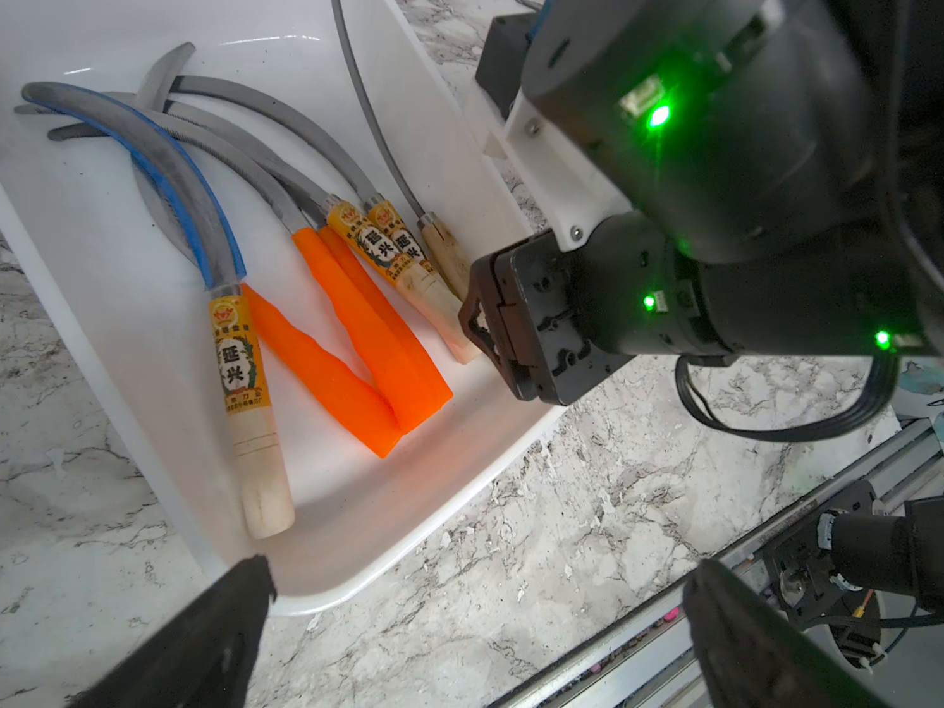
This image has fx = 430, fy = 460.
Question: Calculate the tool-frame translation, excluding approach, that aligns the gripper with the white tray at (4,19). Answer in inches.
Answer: left by 9.8 / up by 5.0

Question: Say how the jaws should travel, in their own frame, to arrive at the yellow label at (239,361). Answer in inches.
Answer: left by 5.2 / down by 1.4 / forward by 5.8

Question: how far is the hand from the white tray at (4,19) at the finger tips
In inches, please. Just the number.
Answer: 13.9

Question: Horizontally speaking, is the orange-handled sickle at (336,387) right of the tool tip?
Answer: no

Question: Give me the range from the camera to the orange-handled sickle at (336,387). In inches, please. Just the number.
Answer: 10.5

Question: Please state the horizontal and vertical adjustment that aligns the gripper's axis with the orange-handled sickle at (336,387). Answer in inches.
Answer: left by 3.3 / down by 2.4

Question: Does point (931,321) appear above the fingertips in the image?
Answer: yes

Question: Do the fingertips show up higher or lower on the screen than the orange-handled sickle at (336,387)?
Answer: lower

